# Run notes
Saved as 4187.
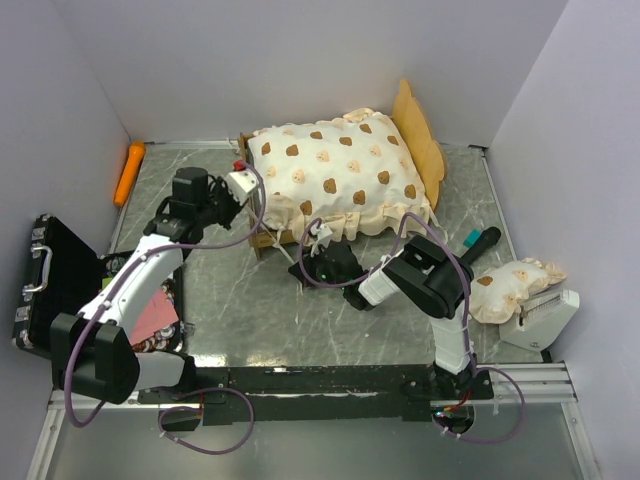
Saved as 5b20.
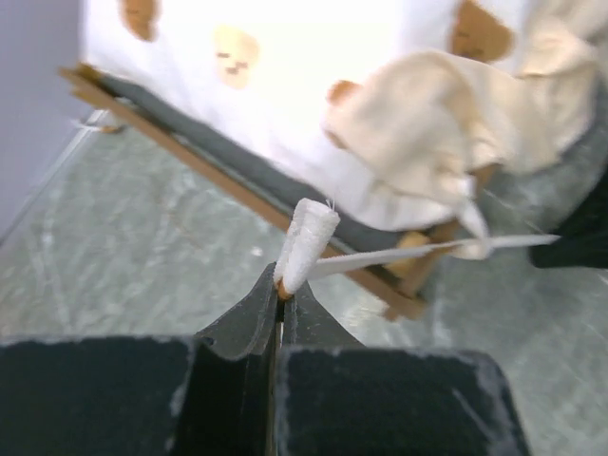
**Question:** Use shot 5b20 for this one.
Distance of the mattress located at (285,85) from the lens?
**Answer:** ~20.5 centimetres.

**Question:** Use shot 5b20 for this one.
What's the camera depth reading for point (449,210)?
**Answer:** ~20.1 centimetres.

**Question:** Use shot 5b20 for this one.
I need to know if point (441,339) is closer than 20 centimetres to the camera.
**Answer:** No.

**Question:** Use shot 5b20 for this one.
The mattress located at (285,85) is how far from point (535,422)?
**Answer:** ~29.6 centimetres.

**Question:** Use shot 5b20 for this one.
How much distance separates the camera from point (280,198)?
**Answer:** ~29.8 centimetres.

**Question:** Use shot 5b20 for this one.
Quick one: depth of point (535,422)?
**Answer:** ~27.4 centimetres.

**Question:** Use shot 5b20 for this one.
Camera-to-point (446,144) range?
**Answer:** ~19.3 centimetres.

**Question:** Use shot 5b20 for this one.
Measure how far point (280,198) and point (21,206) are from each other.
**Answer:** ~41.0 centimetres.

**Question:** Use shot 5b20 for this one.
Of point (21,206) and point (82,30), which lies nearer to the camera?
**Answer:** Point (82,30).

